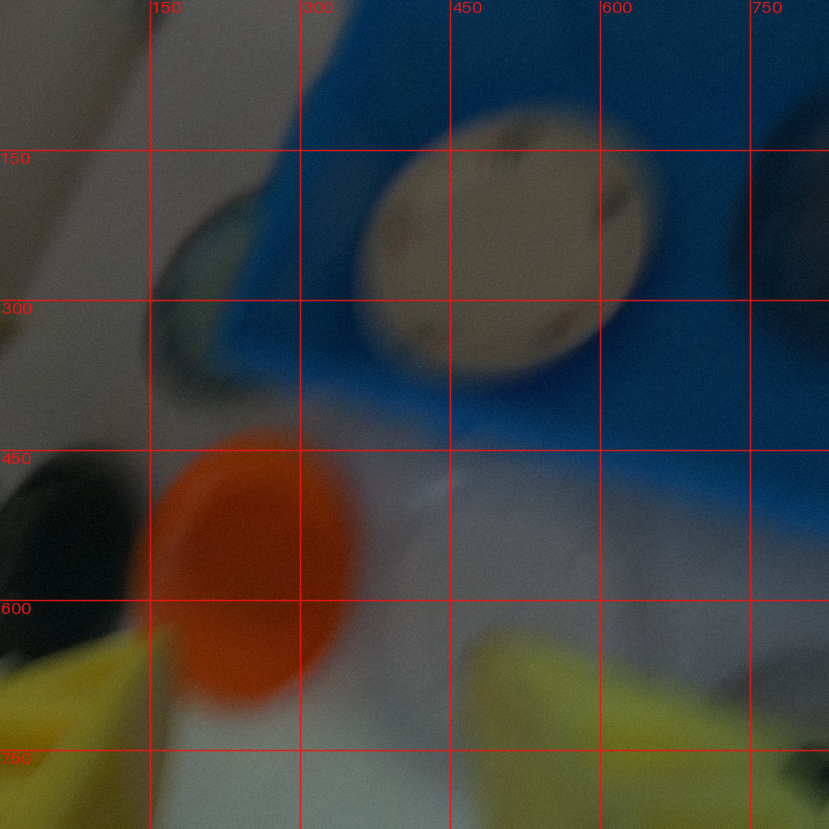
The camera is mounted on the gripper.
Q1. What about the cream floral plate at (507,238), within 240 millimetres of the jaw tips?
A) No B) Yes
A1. A

